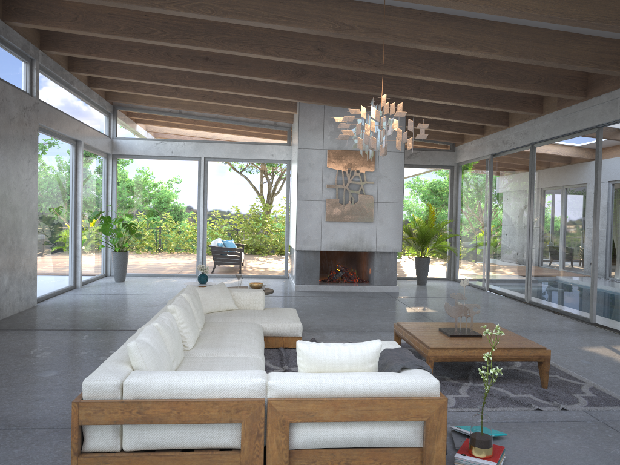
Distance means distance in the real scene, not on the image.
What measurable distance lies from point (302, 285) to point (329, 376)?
23.7 feet

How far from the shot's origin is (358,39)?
19.8ft

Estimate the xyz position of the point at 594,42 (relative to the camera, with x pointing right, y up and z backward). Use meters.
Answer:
(3.29, 2.20, -6.22)

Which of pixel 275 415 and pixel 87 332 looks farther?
pixel 87 332

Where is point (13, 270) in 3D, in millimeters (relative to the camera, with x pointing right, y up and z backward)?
(-3936, -502, -7117)

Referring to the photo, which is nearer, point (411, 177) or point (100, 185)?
point (100, 185)

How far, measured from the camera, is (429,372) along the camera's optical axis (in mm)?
3109

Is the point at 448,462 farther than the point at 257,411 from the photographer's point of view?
Yes

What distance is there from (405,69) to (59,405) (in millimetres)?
5707

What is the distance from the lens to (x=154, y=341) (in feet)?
10.6

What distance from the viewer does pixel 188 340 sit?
168 inches

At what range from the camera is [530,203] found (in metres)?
9.29

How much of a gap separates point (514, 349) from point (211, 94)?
780 centimetres

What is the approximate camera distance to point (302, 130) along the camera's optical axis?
1005 cm

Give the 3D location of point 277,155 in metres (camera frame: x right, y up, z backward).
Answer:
(-0.73, 1.73, -12.11)

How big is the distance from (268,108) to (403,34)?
190 inches

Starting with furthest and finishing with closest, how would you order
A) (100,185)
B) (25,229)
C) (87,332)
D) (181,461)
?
(100,185), (25,229), (87,332), (181,461)

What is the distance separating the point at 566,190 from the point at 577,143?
28.7 inches

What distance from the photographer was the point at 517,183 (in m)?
9.77

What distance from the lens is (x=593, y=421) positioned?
149 inches

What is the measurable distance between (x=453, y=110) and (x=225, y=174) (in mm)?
5157

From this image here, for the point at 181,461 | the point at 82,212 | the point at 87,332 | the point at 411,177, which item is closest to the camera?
the point at 181,461

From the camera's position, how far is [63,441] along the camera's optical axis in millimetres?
3236
